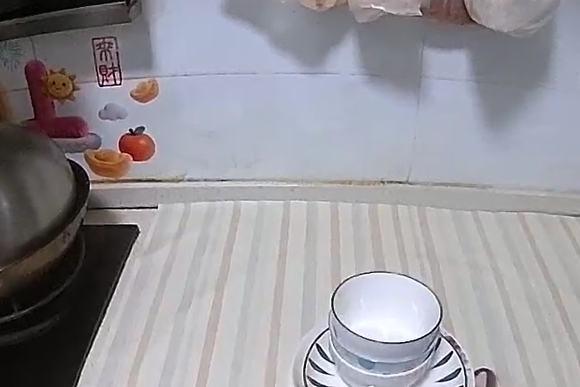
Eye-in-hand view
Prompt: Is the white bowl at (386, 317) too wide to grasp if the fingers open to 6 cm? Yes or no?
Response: Yes.

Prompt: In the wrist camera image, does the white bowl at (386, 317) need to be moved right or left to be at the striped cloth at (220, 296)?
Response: Left.

